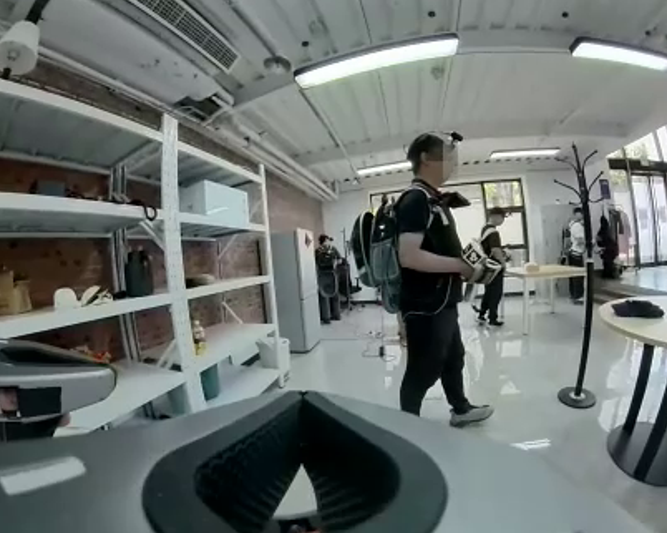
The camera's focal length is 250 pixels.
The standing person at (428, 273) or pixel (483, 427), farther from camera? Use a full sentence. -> Of the standing person at (428, 273) and pixel (483, 427), the more remote from the camera is pixel (483, 427).
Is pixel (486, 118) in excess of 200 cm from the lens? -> Yes
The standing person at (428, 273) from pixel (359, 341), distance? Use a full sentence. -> The 3D distance between the standing person at (428, 273) and pixel (359, 341) comes to 227 cm.
